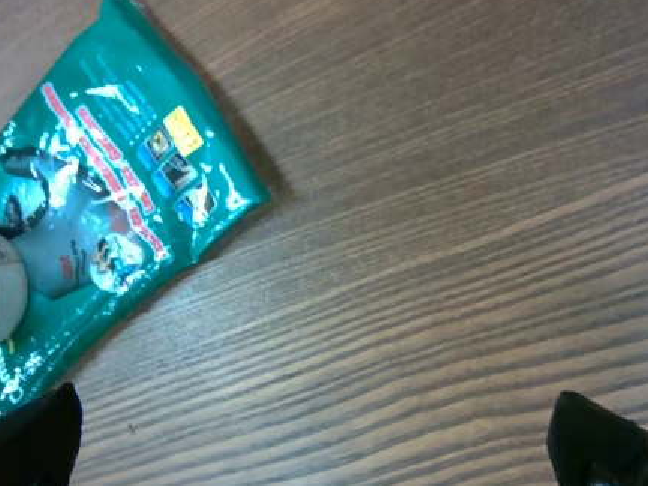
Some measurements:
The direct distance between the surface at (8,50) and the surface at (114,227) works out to 14.2 cm.
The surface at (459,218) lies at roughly 20.7 cm from the camera.
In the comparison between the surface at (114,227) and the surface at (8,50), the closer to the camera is the surface at (114,227).
